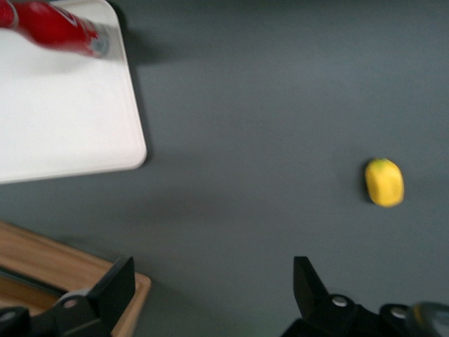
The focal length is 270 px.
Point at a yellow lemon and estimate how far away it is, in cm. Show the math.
Pixel: (384, 178)
Edges: (381, 158), (388, 206)
Span in pixels = √((388 − 381)² + (206 − 158)²) = 49 px
True span ≈ 8.0 cm
Distance from the camera = focal length × true span ÷ span in pixels = 270 × 8.0 ÷ 49 = 44.1 cm
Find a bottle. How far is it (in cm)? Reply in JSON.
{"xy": [49, 26], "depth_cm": 30.2}
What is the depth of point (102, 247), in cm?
53.6
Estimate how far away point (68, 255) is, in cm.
51.9
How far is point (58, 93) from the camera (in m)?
0.45
